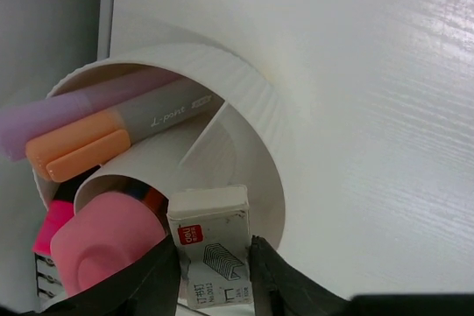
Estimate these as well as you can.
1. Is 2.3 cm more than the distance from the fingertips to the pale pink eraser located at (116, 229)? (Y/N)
N
